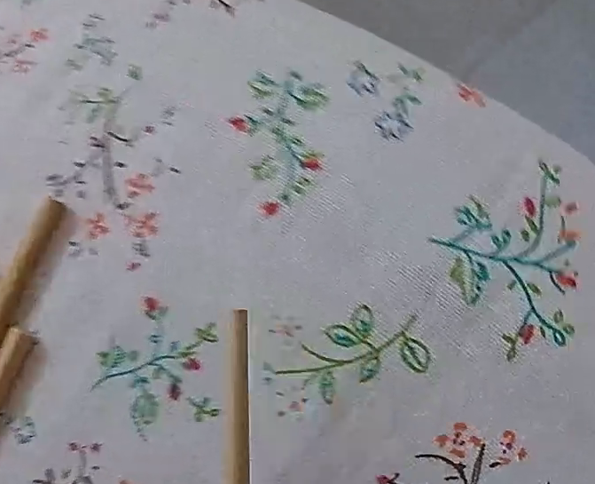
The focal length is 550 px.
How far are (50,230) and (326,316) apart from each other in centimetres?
10.1

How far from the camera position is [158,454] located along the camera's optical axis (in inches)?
5.67

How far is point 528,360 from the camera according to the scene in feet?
0.431

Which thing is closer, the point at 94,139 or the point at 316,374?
the point at 316,374

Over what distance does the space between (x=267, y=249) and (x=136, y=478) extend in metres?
0.077

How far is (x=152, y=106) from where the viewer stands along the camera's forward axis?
18.5cm

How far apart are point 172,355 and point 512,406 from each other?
0.314 feet

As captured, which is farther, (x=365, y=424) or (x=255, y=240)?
(x=255, y=240)

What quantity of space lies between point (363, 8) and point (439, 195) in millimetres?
426

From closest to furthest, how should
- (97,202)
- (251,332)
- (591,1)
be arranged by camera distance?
(251,332), (97,202), (591,1)

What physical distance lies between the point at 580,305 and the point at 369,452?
7.0 cm

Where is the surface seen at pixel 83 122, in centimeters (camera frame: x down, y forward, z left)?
(-4.8, 19.1, 7.7)

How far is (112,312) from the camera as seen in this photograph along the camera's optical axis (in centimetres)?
16.2

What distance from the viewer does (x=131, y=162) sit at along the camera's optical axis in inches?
7.06

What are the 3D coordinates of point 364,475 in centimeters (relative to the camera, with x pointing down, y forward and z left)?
(5.9, 13.1, -1.8)

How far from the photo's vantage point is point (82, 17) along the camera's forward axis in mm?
214

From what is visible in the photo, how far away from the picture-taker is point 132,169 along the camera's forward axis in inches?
7.01

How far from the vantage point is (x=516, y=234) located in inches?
5.63

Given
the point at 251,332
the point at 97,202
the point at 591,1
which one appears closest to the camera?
the point at 251,332

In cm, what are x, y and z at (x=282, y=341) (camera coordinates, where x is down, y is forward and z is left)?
(2.7, 14.7, 0.4)

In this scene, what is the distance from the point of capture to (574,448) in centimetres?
12.1

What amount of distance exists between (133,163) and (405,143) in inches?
3.47

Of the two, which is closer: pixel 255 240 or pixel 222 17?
pixel 255 240
